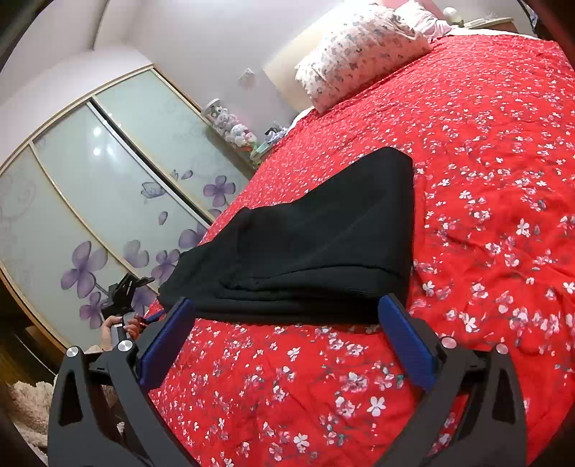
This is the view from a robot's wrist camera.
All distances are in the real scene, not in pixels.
| the point at (241, 138) ↔ the point at (157, 279) distance | 1.50 m |
| the point at (363, 92) ↔ the point at (243, 139) distance | 1.51 m |
| the point at (343, 126) ↔ the point at (250, 331) distance | 0.60 m |
| the point at (157, 279) distance from viewpoint | 1.48 m |
| extra depth of the point at (112, 211) over the point at (250, 331) | 1.12 m |
| shallower of the point at (241, 138) and the point at (343, 126) | The point at (343, 126) |
| lens-to-point at (363, 92) distance | 0.74 m |
| estimated depth of the point at (243, 139) | 2.01 m |
